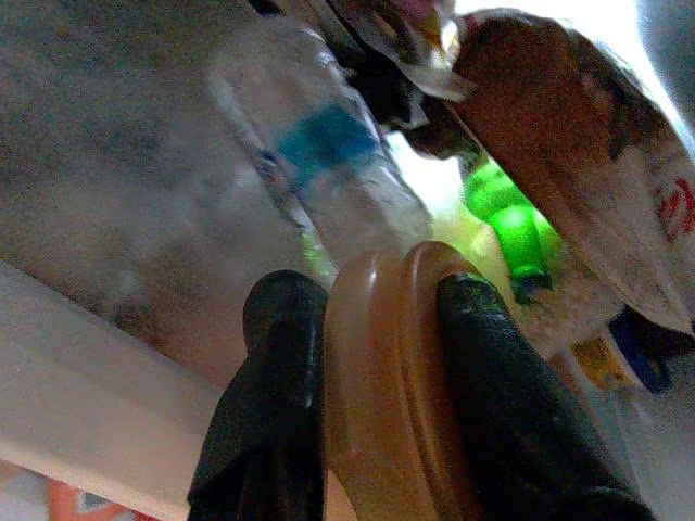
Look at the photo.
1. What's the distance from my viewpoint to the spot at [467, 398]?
6.2 cm
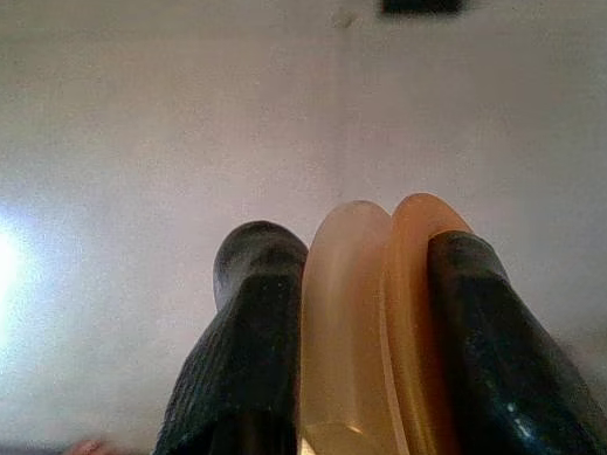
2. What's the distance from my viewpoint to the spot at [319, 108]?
68.9 cm
